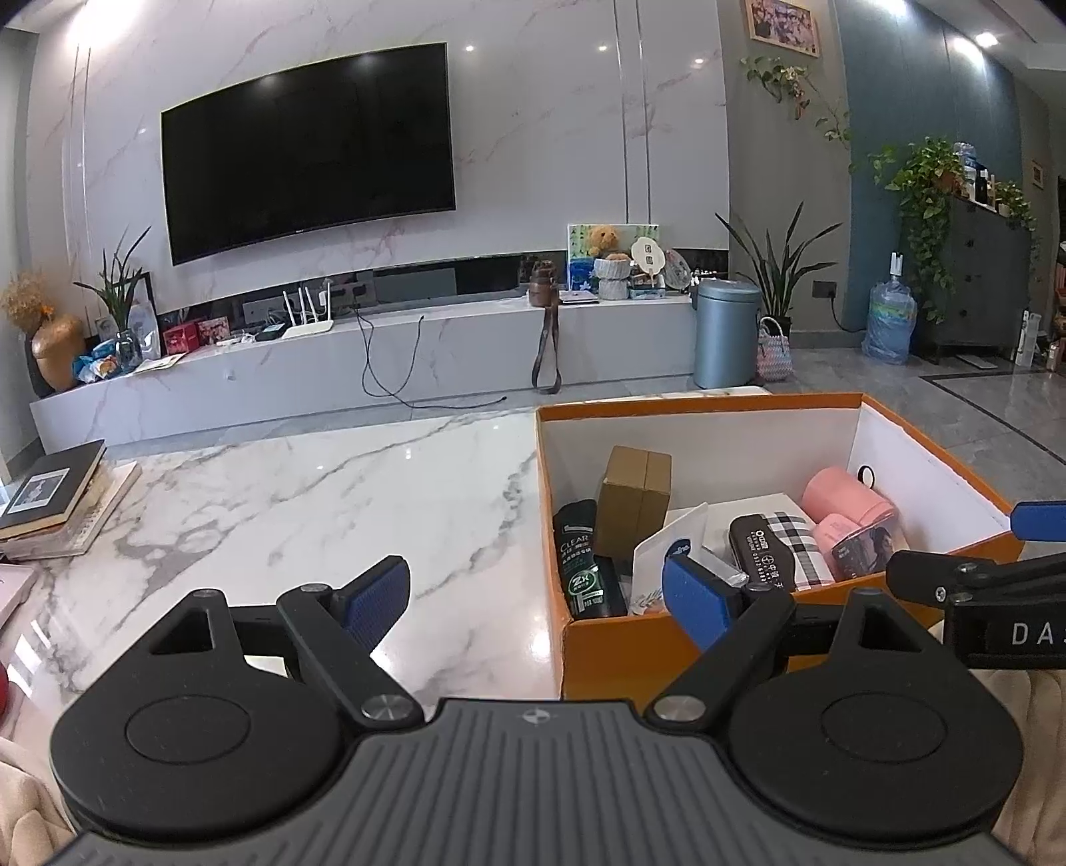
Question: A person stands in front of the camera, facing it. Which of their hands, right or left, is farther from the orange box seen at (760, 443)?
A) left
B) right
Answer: B

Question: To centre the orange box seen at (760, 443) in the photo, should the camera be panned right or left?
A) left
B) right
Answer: B

